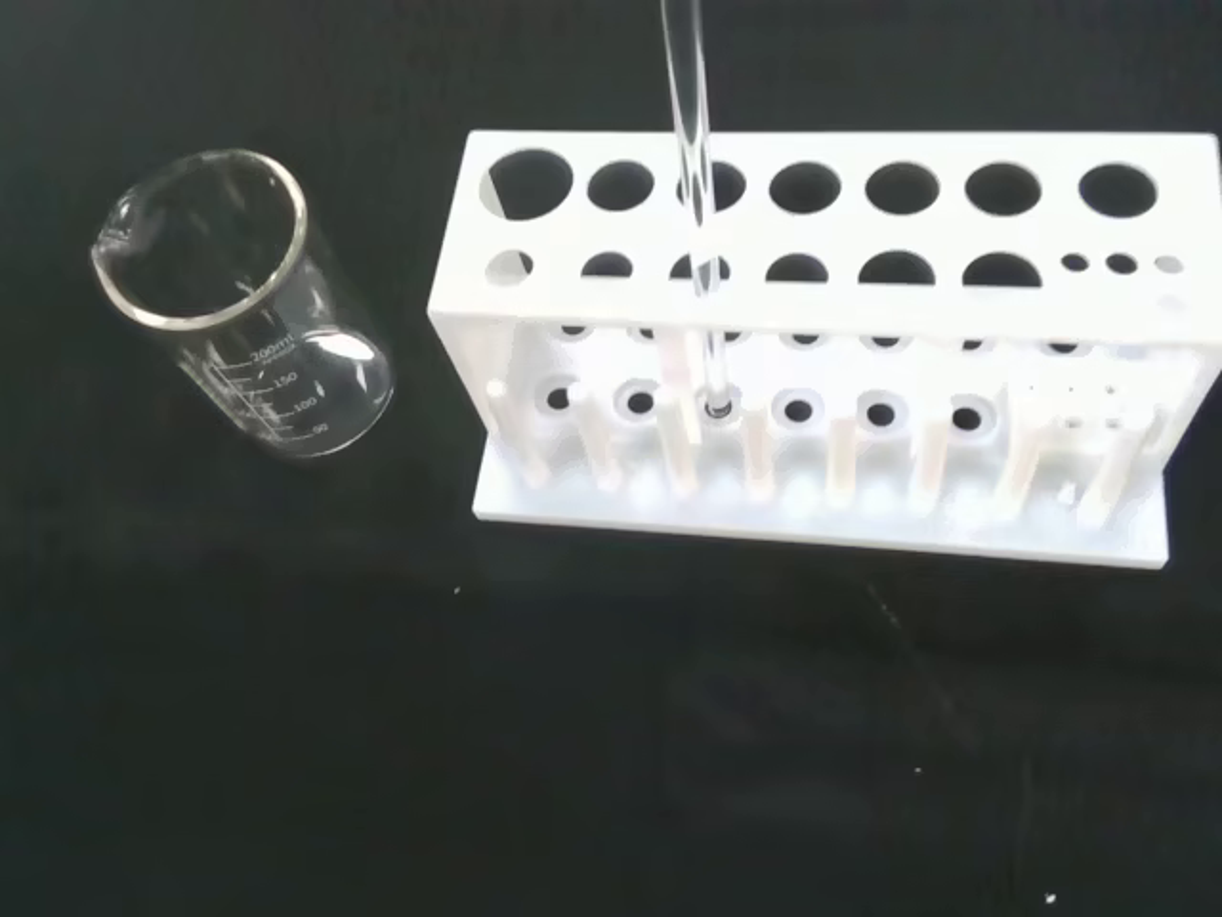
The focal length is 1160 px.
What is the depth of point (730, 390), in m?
0.417
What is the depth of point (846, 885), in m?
0.344
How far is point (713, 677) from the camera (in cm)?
37.7
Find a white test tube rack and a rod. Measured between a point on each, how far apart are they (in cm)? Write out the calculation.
White test tube rack: at (969, 319), depth ≈ 31.8 cm
Rod: at (694, 96), depth ≈ 26.2 cm
Gap in the image plane ≈ 9.0 cm
Depth gap = 31.8 - 26.2 = 5.6 cm
Total distance = sqrt(gap in the image plane^2 + depth gap^2) = sqrt(9.0^2 + 5.6^2) = 10.6 cm
